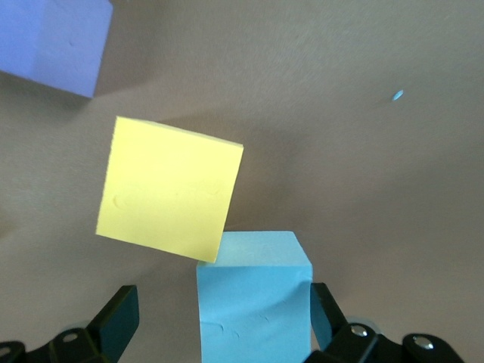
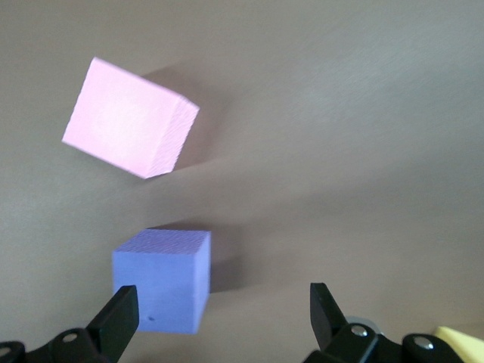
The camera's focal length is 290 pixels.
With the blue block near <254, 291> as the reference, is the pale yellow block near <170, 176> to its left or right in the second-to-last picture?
left

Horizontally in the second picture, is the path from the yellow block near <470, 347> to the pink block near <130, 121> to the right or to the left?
left

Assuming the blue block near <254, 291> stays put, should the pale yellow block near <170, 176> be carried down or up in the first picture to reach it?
down

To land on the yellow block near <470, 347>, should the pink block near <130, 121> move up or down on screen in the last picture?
down

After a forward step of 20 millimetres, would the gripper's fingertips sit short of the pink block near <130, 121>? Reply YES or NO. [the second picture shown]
YES

